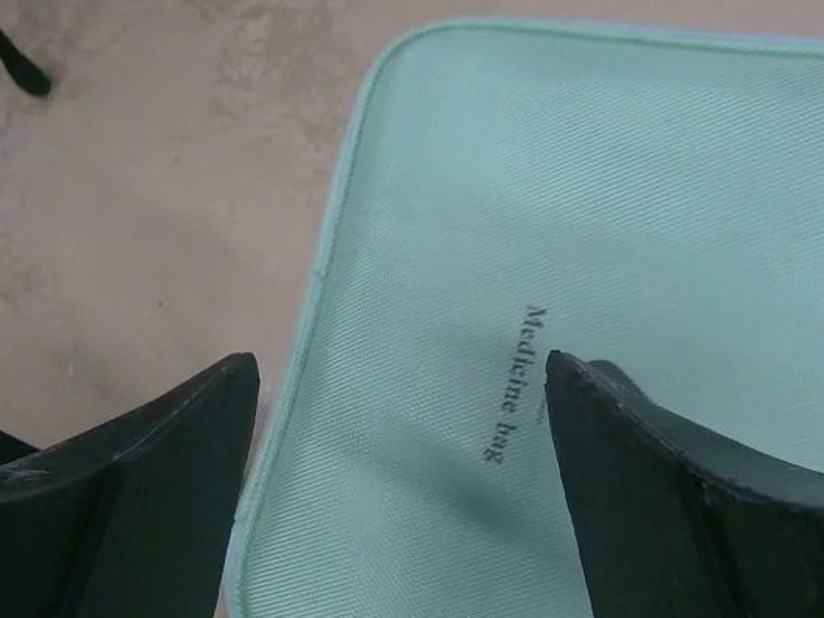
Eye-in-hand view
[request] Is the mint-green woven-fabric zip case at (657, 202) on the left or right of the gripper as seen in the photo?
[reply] right
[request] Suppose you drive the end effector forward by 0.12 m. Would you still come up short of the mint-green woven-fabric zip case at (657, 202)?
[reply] no
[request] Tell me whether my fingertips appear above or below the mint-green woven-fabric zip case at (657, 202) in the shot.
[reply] below
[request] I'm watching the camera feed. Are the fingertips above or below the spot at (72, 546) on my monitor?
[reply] above
